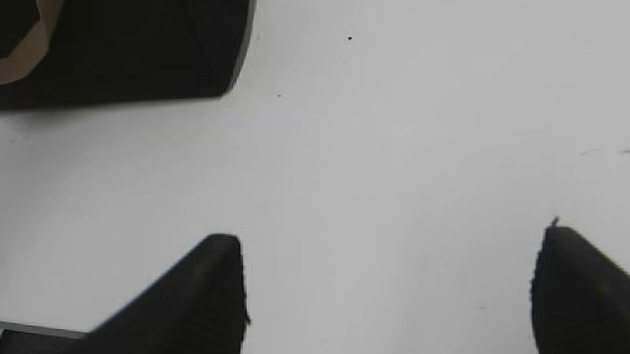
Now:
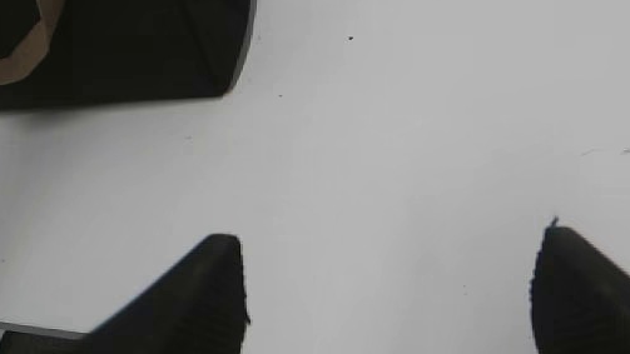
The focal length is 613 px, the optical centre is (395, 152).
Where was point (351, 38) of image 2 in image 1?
[350, 37]
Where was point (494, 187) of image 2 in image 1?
[493, 187]
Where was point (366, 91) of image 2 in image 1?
[365, 92]
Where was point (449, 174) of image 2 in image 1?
[448, 174]
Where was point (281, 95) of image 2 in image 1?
[280, 95]
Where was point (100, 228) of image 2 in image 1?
[100, 228]
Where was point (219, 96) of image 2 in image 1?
[219, 97]
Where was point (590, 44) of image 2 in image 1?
[589, 45]
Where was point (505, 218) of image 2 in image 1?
[504, 218]
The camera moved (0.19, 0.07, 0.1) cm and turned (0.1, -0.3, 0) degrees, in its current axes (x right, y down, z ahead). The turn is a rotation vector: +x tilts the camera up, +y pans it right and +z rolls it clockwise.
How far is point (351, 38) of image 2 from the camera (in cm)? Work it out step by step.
Match in image 1: (350, 37)
Lens distortion: small
Corrected for the turn = (350, 37) rotated by (-0.1, 0.3, 0) degrees = (353, 38)
Parallax in x = 353 − 351 = 2 px, too small to triangulate
Depth ≈ 43.6 cm
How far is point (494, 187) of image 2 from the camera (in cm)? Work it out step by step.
Match in image 1: (493, 187)
Lens distortion: small
Corrected for the turn = (493, 187) rotated by (-0.1, 0.3, 0) degrees = (496, 188)
Parallax in x = 496 − 494 = 2 px, too small to triangulate
Depth ≈ 36.4 cm
